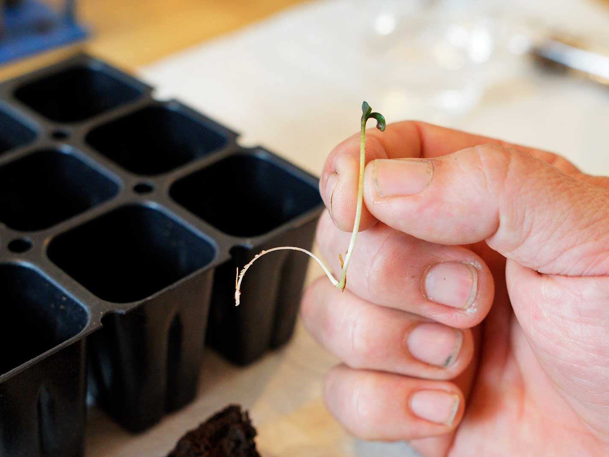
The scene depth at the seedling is 194 millimeters.
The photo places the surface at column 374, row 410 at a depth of 231 millimeters.
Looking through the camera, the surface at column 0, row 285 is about 231 millimeters away.
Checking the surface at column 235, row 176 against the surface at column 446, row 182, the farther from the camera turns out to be the surface at column 235, row 176.
